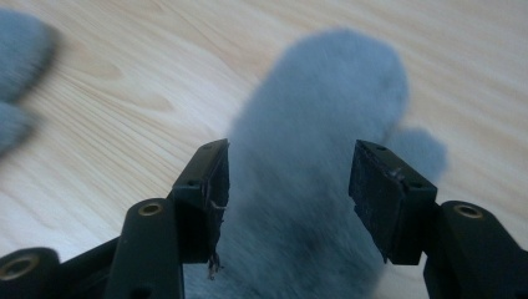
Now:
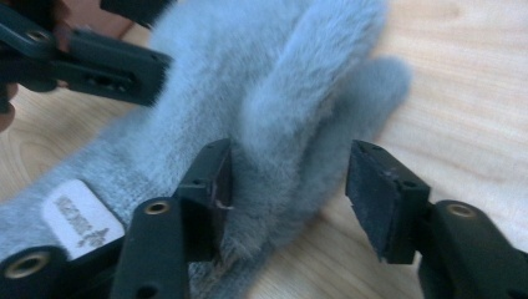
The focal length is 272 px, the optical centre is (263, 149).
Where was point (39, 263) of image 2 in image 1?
on the gripper
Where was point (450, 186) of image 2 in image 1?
[20, 226]
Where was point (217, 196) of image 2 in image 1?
on the gripper
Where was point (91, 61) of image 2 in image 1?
moved
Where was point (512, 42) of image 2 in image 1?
[137, 107]
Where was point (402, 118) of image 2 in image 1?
[24, 161]
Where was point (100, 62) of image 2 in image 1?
moved
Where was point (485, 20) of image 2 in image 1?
[134, 81]
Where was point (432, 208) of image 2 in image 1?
on the gripper
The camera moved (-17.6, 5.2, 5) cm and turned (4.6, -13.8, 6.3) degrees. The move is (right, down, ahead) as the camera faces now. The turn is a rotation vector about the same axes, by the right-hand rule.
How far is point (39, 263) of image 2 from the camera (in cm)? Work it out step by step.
In image 1: it moves with the camera, so can't triangulate
Depth ≈ 5.5 cm
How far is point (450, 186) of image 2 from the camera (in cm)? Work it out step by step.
In image 1: (20, 226)
Lens distortion: small
Corrected for the turn = (20, 226) rotated by (-4.6, 13.8, -6.3) degrees = (123, 256)
Parallax in x = 123 − 450 = -327 px
Pixels from centre = 123 − 263 = -140 px
Depth = (focal length × move right − pixels from centre × move ahead) / parallax = (272 × (-17.6) − (-140) × 5) / (-327) = (-4787.2 − (-700)) / (-327) = -4087.2 / (-327) = 12.5 cm
